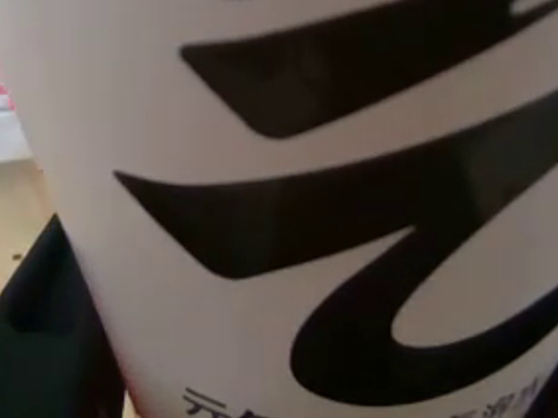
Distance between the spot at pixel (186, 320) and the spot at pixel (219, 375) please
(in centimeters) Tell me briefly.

~0.9 cm

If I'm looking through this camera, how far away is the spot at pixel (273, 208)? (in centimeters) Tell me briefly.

Estimated at 5.4 cm.

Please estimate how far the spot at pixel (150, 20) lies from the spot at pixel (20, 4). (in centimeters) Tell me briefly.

Around 1.2 cm.

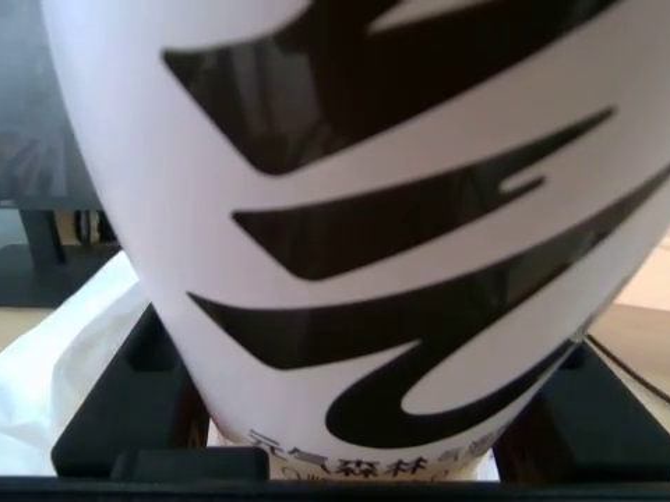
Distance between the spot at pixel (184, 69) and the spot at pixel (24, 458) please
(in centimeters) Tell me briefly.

~21.7 cm

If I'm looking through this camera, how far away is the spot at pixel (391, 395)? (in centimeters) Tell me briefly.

Estimated at 6.4 cm.

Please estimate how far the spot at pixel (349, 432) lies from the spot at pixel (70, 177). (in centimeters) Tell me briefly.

Around 57.2 cm.

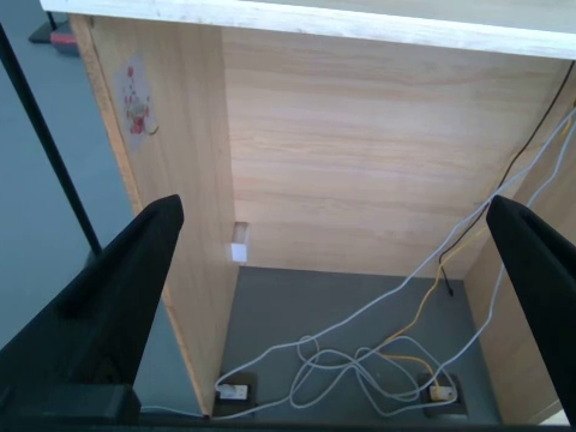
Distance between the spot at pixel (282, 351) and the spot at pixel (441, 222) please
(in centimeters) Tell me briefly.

~53.8 cm

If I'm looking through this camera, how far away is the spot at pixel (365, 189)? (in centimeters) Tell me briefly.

Estimated at 99.5 cm.

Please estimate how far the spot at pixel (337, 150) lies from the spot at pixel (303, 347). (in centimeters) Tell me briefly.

Around 52.3 cm.

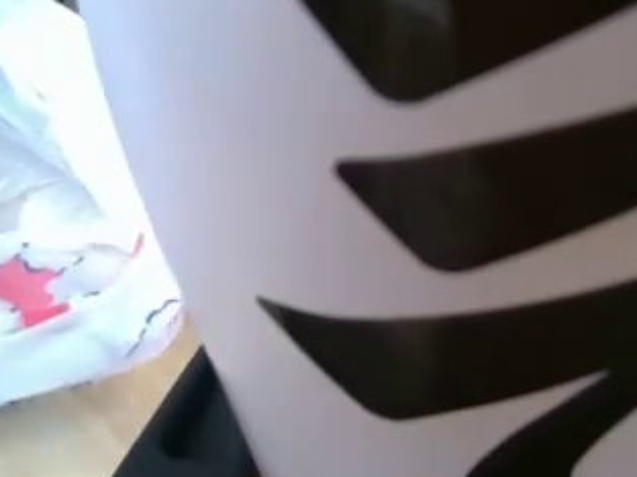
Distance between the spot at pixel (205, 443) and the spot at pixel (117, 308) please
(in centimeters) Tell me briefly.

~23.0 cm

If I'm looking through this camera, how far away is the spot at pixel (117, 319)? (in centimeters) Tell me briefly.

Estimated at 30.2 cm.

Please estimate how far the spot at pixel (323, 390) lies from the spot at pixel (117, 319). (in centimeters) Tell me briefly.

Around 25.9 cm.

